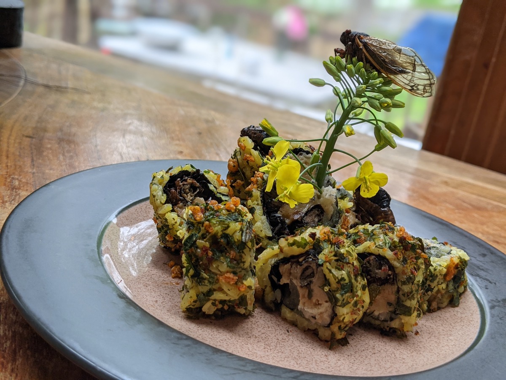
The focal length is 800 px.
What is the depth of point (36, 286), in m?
0.261
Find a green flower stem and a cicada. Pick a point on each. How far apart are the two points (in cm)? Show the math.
Green flower stem: at (332, 145), depth: about 30.8 cm
Cicada: at (389, 61), depth: about 29.8 cm
Gap across the image: about 3.7 cm
Depth gap = 30.8 - 29.8 = 1.0 cm
Total distance = sqrt(gap across the image^2 + depth gap^2) = sqrt(3.7^2 + 1.0^2) = 3.8 cm
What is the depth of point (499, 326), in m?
0.302
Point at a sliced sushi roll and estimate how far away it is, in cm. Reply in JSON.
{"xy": [218, 260], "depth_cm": 27.5}
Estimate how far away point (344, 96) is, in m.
0.304
